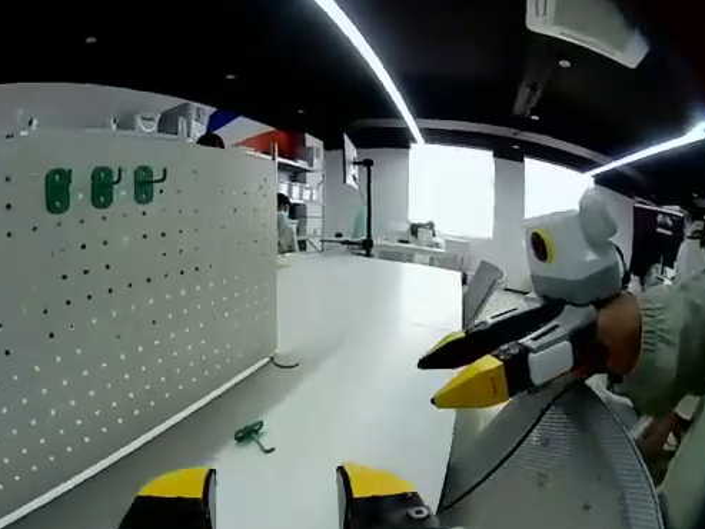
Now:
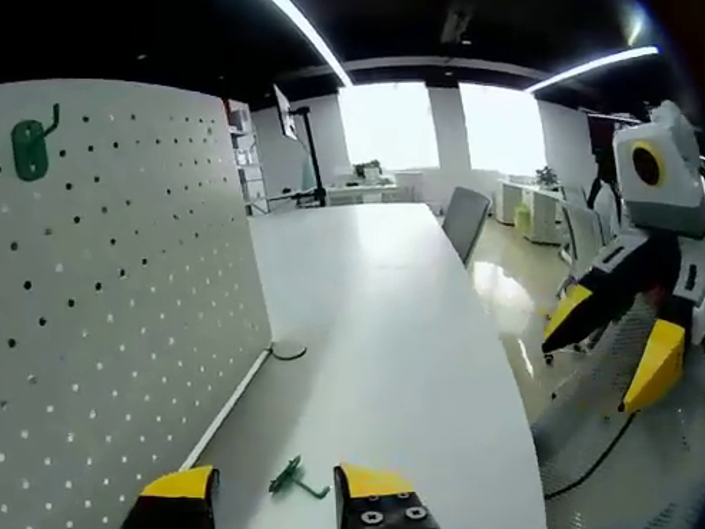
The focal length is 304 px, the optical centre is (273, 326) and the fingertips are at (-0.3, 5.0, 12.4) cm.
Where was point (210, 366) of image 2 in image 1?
[211, 358]
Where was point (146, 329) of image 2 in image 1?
[172, 317]
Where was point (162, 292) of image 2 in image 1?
[189, 296]
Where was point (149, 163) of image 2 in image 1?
[212, 207]
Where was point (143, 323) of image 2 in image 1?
[169, 313]
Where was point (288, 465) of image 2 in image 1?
[250, 425]
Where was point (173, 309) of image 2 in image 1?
[194, 310]
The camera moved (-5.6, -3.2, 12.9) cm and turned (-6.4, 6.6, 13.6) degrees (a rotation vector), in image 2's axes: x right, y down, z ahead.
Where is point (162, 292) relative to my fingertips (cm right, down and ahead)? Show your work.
Same point in image 1: (189, 296)
Lens distortion: too large to triangulate
Estimated depth ≈ 25.3 cm
Right of the camera ≈ -9.8 cm
Down from the camera ≈ -3.0 cm
From the fingertips = (right, down, depth) - fingertips = (-9.8, -3.0, 25.3) - (-0.3, 5.0, 12.4) = (-9.5, -8.0, 12.9) cm
Between the fingers? no
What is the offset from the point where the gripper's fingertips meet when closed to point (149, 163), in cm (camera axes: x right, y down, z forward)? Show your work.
Same point in image 1: (212, 207)
Lens distortion: too large to triangulate
Estimated depth ≈ 22.1 cm
Right of the camera ≈ -10.8 cm
Down from the camera ≈ -14.2 cm
From the fingertips = (right, down, depth) - fingertips = (-10.8, -14.2, 22.1) - (-0.3, 5.0, 12.4) = (-10.5, -19.2, 9.7) cm
Between the fingers? no
